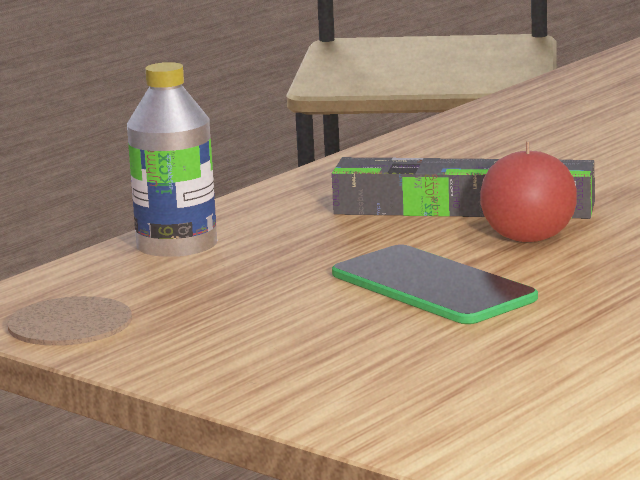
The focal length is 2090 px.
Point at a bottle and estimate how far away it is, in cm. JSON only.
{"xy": [171, 168], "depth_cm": 165.5}
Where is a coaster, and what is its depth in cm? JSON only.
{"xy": [69, 320], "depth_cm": 154.0}
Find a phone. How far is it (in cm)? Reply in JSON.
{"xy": [435, 284], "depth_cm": 156.4}
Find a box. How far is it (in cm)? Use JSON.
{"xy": [431, 186], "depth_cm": 173.7}
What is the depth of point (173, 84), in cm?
165.4
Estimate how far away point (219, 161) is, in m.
4.68
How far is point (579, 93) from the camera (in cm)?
209.9
